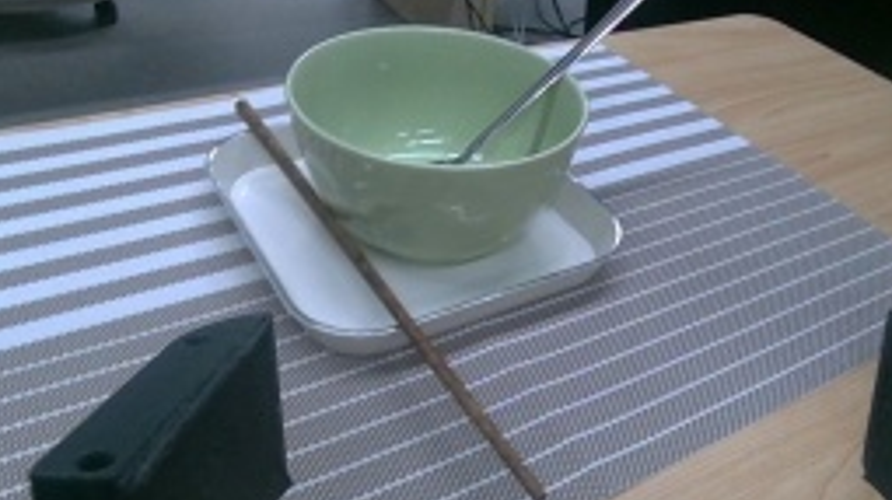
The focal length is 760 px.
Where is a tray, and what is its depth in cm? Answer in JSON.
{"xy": [452, 295], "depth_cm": 31.2}
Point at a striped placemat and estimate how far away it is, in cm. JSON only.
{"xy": [5, 260], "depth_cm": 30.2}
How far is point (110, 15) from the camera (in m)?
1.73
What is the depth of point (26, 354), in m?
0.27
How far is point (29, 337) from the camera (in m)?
0.27
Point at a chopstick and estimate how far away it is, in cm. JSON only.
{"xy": [250, 113], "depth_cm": 35.9}
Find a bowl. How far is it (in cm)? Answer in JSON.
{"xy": [397, 89], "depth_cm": 34.9}
